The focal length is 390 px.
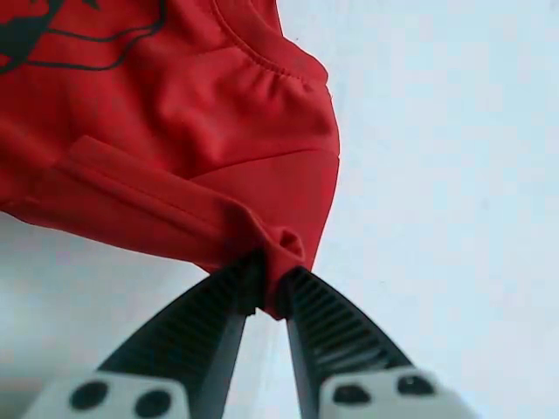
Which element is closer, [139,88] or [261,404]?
[139,88]

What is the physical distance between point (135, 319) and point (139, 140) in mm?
95

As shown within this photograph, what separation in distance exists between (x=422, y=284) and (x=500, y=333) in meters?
0.07

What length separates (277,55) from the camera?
0.20 meters

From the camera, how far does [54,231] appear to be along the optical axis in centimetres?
20.3

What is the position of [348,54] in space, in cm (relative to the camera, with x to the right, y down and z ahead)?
(3.8, -9.9, 25.1)

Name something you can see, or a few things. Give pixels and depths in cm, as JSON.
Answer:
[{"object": "red shirt", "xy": [193, 131], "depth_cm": 18.5}]

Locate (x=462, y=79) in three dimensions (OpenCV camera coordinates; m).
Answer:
(0.119, -0.089, 0.272)

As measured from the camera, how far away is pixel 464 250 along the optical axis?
265 millimetres

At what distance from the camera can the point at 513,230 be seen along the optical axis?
0.903 ft

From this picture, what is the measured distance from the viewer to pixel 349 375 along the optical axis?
8.0 centimetres

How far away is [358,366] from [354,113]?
19.2 cm

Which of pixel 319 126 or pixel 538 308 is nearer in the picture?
pixel 319 126

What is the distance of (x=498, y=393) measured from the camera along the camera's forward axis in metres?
0.26

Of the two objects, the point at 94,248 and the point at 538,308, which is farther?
the point at 538,308

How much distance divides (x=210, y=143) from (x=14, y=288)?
0.403 ft

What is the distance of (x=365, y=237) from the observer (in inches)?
9.74

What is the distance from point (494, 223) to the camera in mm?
272
